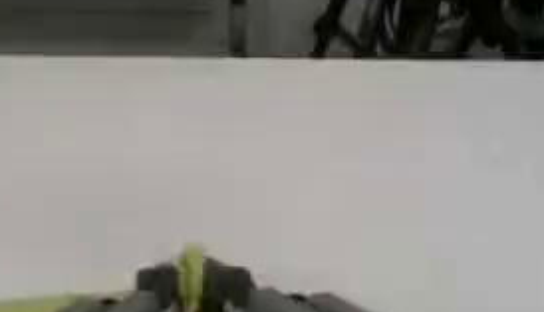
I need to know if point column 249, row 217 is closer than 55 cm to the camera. yep
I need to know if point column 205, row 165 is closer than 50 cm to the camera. yep
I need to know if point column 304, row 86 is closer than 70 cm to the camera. yep
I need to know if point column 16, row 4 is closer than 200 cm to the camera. yep
